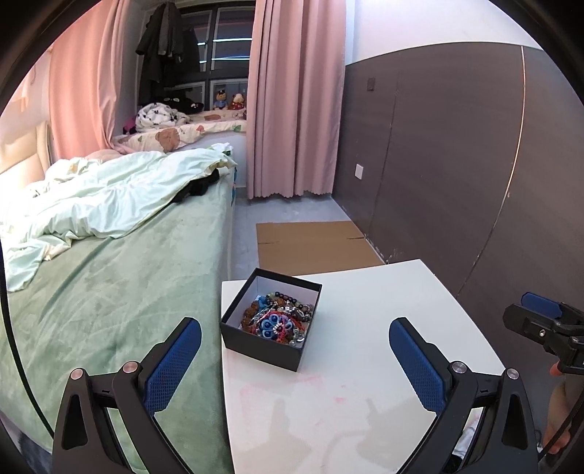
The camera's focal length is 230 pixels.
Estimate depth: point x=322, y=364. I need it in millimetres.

273 millimetres

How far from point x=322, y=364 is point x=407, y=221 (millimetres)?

923 millimetres

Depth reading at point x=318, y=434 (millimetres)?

193 millimetres

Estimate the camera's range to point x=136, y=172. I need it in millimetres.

874 millimetres

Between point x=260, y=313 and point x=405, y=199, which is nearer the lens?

point x=260, y=313

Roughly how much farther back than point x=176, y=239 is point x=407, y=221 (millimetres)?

487 millimetres

